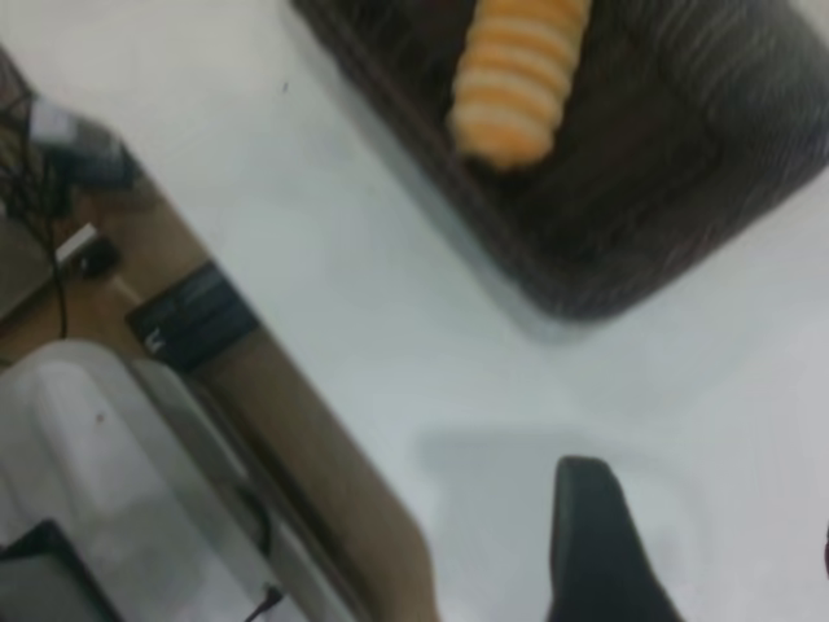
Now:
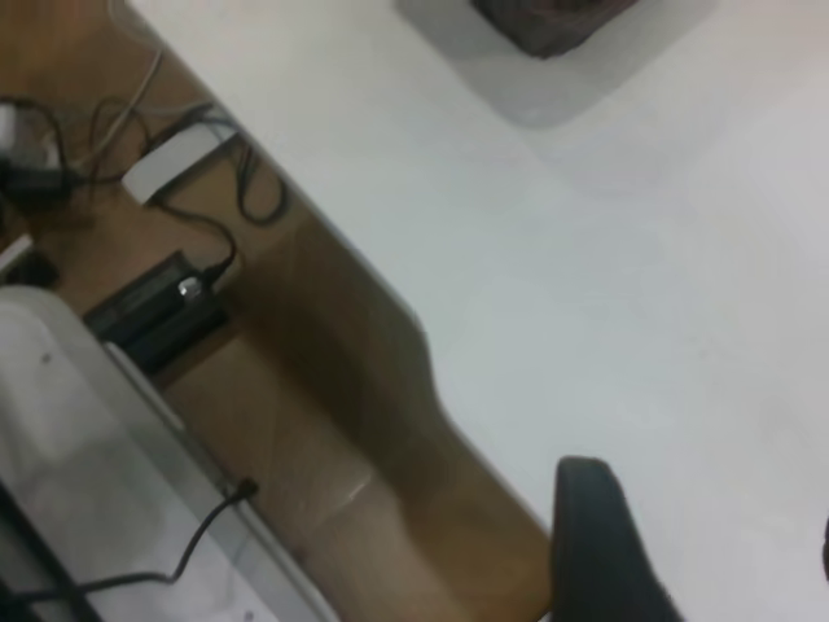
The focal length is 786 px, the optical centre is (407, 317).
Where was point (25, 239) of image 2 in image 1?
[89, 228]
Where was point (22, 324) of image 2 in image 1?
[79, 383]
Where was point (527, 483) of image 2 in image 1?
out of view
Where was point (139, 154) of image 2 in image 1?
hidden
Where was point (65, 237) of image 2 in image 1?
[126, 220]
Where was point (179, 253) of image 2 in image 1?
hidden
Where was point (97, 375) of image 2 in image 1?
[147, 435]
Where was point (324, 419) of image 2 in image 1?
hidden
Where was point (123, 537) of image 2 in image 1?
[167, 591]
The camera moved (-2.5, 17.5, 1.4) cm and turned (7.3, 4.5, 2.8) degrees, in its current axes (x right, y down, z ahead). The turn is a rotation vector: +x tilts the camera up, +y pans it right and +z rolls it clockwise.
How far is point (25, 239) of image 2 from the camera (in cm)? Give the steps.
Match in image 1: (89, 228)
Lens distortion: small
With the camera's turn undone = (89, 228) rotated by (-7.3, -4.5, -2.8) degrees = (15, 345)
Disparity in y = 345 - 239 = 106 px
Pixels from centre = 345 - 317 = 28 px
Depth = (focal length * move down - pixels from centre * move ahead) / disparity = (786 * 17.5 - 28 * 1.4) / 106 = (13755 - 39.2) / 106 = 13715.8 / 106 = 129.4 cm
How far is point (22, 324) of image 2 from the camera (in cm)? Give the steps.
Match in image 1: (79, 383)
Lens distortion: small
With the camera's turn undone = (79, 383) rotated by (-7.3, -4.5, -2.8) degrees = (2, 509)
Disparity in y = 509 - 324 = 185 px
Pixels from centre = 509 - 317 = 192 px
Depth = (focal length * move down - pixels from centre * move ahead) / disparity = (786 * 17.5 - 192 * 1.4) / 185 = (13755 - 268.8) / 185 = 13486.2 / 185 = 72.9 cm
